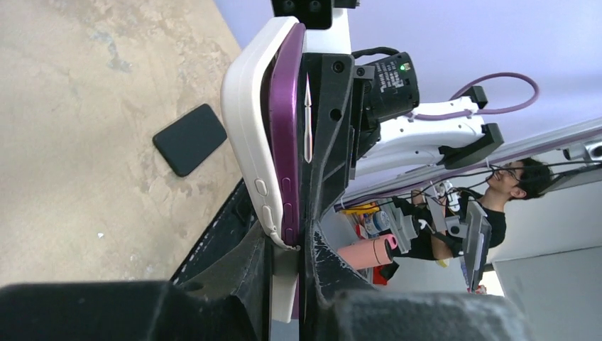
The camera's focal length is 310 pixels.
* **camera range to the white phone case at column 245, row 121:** 8.5 centimetres
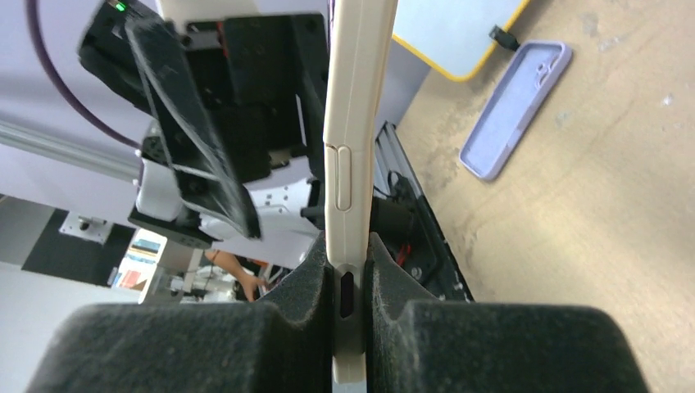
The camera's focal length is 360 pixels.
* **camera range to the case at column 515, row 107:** 38.0 centimetres
